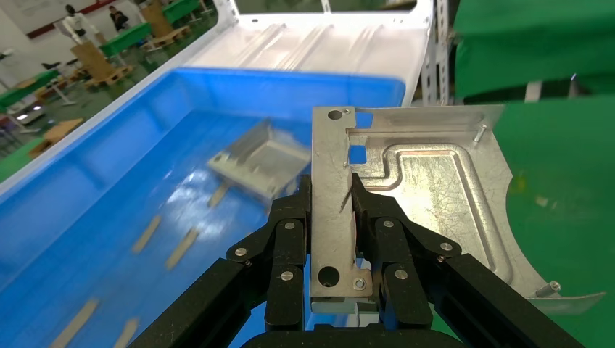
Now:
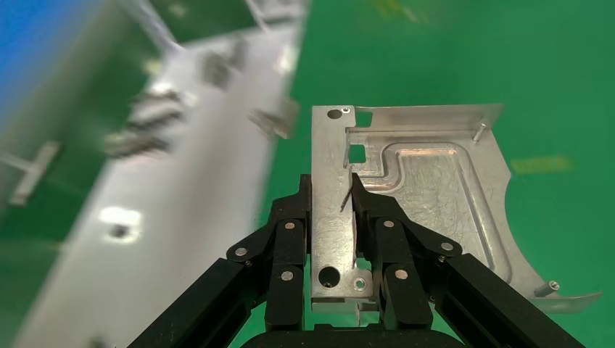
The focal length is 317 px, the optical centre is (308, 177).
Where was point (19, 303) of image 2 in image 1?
out of view
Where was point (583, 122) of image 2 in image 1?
out of view
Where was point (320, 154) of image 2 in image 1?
moved
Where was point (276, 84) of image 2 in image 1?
hidden
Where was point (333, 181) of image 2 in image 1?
moved
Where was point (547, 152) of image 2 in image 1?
out of view
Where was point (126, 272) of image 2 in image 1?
out of view
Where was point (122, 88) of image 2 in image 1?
hidden
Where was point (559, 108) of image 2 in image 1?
out of view
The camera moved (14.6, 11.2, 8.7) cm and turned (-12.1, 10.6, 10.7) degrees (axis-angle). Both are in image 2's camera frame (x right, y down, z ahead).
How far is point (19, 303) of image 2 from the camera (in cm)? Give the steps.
In image 1: out of view, so can't triangulate
Estimated depth ≈ 55.2 cm
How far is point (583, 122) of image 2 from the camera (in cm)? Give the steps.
In image 1: out of view, so can't triangulate
Estimated depth ≈ 34.9 cm
